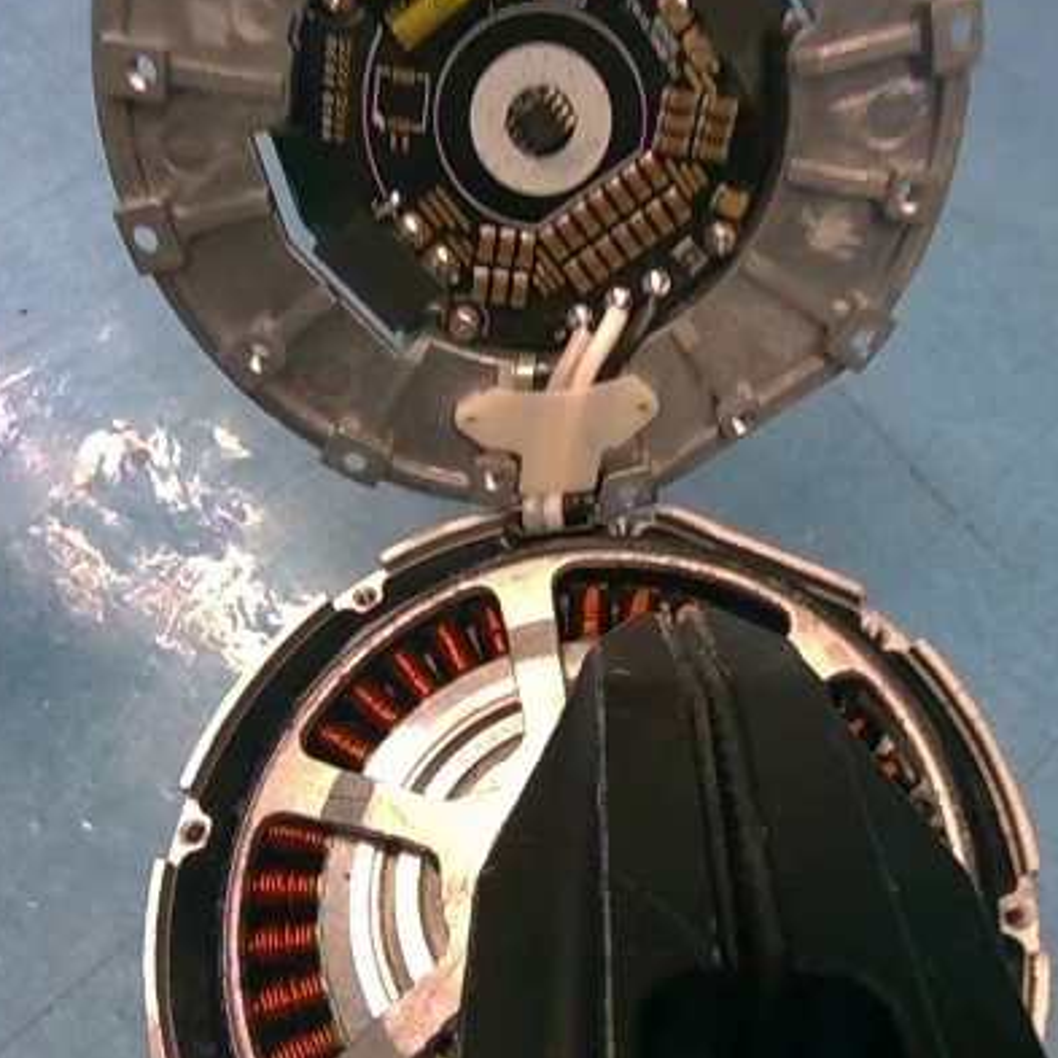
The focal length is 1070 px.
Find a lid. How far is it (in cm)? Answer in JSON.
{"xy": [526, 181], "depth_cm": 11.9}
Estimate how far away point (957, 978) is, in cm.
6.1
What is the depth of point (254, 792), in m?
0.120
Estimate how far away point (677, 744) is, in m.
0.075
